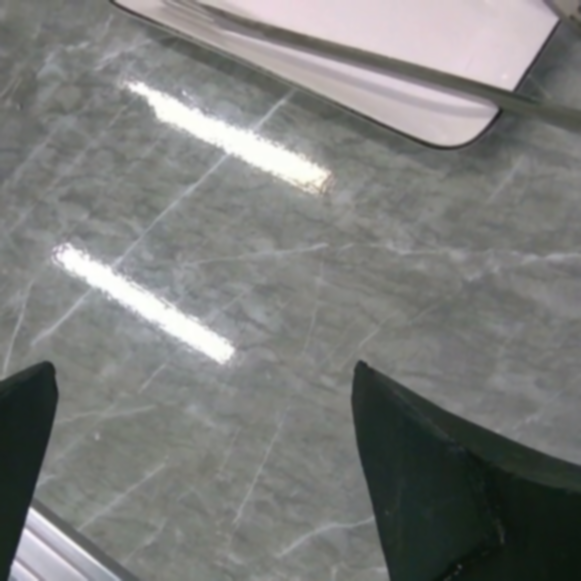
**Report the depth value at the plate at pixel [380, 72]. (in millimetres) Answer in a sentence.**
The camera depth at the plate at pixel [380, 72] is 258 millimetres.

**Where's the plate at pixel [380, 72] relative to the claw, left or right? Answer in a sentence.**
To line up with the plate at pixel [380, 72], the gripper must shift right.

